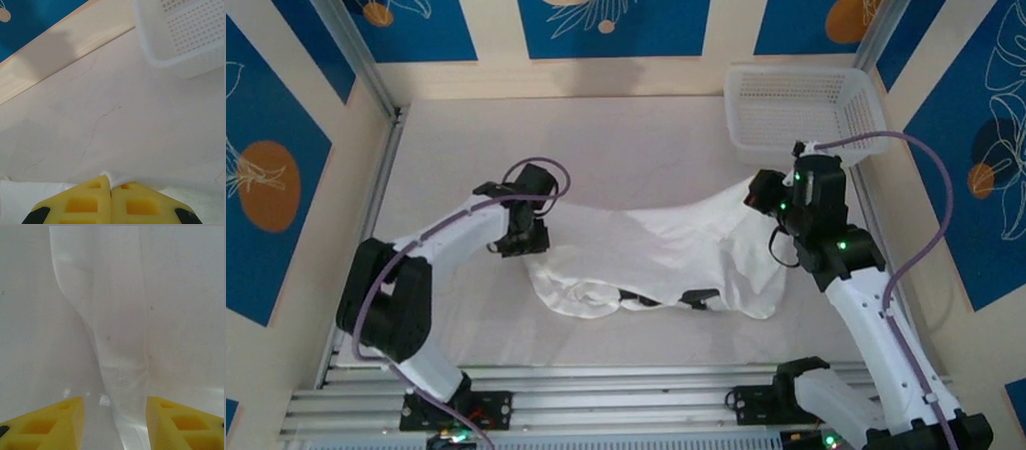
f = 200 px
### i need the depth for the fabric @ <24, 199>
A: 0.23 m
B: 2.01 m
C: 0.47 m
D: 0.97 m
C

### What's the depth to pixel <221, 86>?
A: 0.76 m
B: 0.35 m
B

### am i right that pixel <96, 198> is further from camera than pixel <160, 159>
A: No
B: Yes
A

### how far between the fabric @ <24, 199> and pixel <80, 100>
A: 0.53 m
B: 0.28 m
B

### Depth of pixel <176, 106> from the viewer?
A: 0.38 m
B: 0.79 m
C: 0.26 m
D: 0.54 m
A

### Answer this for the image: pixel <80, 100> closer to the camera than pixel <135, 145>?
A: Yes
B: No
B

